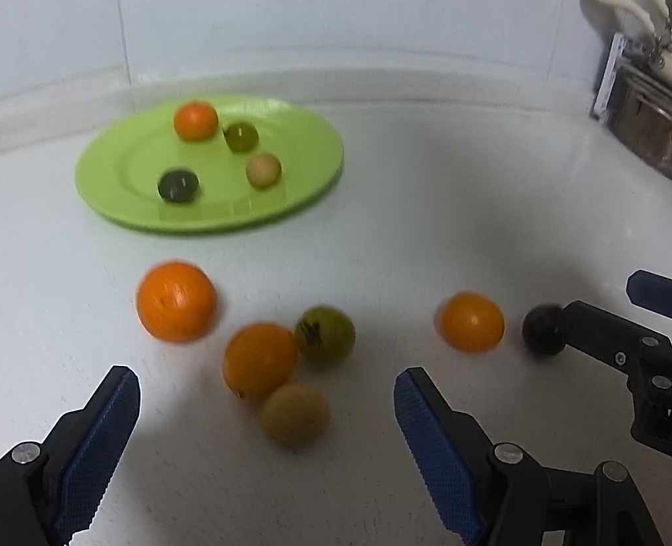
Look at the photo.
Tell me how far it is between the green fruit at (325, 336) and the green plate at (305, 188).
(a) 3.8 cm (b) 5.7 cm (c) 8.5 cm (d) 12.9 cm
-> d
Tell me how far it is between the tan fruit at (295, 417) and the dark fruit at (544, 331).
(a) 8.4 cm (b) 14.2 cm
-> b
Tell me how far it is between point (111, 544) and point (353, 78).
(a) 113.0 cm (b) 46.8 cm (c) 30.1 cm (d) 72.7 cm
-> b
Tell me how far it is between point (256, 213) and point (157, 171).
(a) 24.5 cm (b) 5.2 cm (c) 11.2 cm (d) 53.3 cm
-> c
